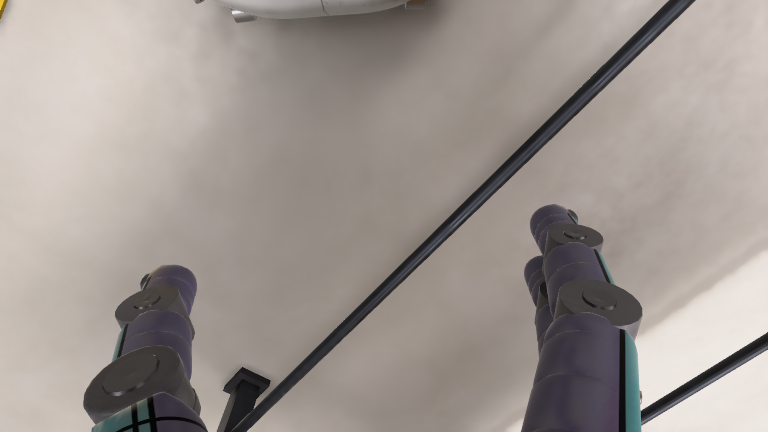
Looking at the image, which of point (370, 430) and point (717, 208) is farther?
point (370, 430)

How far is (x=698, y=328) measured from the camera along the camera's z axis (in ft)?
3.628

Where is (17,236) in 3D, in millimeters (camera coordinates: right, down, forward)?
(-869, 49, 838)

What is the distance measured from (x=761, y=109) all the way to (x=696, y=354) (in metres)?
0.795

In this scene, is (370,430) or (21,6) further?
(370,430)

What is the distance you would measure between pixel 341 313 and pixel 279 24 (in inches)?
28.42

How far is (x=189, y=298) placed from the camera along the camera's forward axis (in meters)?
0.085

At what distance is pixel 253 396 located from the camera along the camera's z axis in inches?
40.86

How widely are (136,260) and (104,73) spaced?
17.32 inches

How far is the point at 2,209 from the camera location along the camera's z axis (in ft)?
2.647

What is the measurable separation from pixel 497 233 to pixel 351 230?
1.233 ft

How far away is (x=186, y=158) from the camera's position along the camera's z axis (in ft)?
2.564

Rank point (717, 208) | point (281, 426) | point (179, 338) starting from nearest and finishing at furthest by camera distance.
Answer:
point (179, 338)
point (717, 208)
point (281, 426)

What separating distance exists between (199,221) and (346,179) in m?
0.370

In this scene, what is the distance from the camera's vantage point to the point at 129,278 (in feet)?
2.971

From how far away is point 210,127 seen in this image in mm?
756

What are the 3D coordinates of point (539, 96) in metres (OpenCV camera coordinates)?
(0.339, -0.260, 0.769)

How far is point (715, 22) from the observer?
28.55 inches

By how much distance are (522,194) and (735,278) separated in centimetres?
73.7

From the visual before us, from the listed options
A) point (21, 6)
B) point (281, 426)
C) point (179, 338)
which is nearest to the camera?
point (179, 338)

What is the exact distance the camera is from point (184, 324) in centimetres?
7.4

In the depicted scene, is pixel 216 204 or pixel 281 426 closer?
pixel 216 204

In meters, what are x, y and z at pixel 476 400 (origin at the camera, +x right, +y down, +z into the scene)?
(0.312, 0.623, 1.191)
